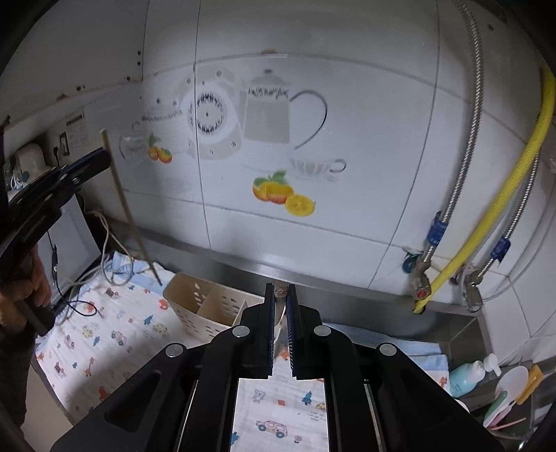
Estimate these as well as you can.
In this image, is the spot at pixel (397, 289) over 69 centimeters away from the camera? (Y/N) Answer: N
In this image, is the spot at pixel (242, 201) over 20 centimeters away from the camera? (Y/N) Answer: Y
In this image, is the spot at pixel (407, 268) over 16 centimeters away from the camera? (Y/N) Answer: Y
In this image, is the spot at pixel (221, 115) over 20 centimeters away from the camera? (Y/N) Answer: Y
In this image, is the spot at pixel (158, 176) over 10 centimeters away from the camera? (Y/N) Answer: Y
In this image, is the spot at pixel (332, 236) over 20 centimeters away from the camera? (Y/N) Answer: Y
